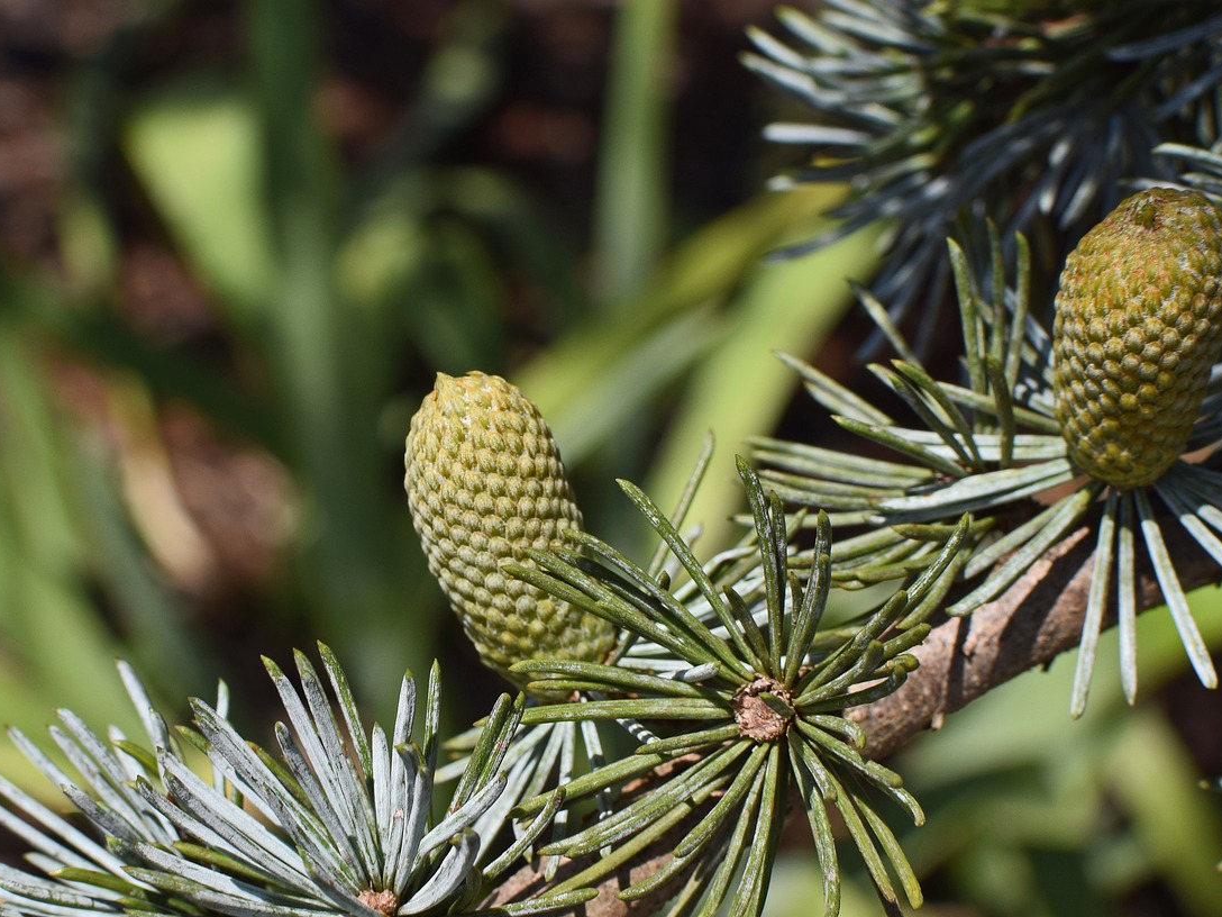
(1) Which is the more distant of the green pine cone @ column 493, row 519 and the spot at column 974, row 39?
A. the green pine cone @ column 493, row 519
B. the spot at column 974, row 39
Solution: B
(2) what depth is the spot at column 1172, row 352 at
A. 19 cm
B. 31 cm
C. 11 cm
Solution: A
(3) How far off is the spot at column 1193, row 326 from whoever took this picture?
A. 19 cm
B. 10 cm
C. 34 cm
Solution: A
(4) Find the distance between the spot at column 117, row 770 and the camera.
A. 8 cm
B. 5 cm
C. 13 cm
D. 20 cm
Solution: D
